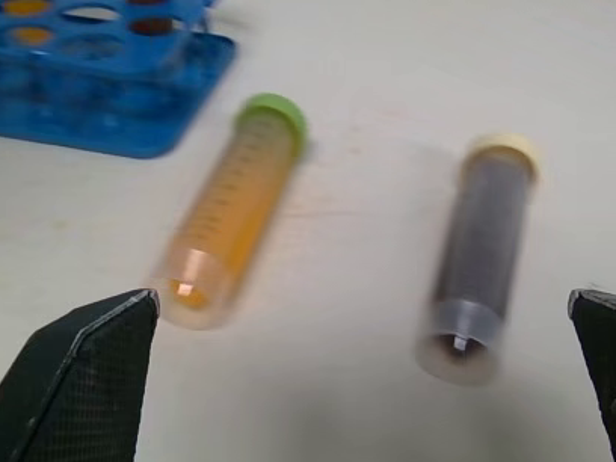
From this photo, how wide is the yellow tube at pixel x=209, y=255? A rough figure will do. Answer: 1 in
